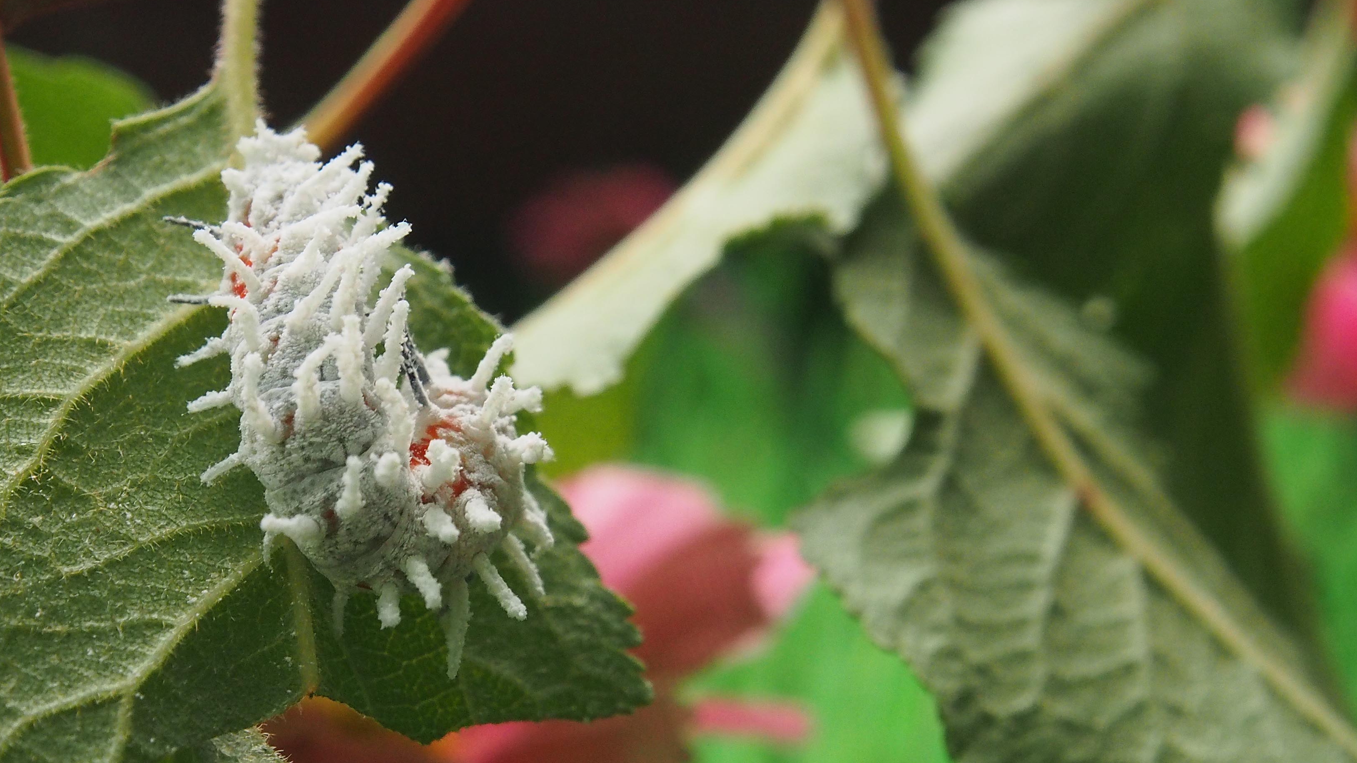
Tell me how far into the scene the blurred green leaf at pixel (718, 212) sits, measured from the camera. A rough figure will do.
~14 cm.
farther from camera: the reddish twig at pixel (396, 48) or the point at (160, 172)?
The reddish twig at pixel (396, 48).
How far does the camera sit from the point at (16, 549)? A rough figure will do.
~9 cm.
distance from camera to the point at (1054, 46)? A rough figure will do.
~16 cm.
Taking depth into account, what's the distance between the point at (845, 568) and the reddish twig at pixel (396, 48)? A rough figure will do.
~4 cm.
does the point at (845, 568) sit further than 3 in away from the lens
Yes.
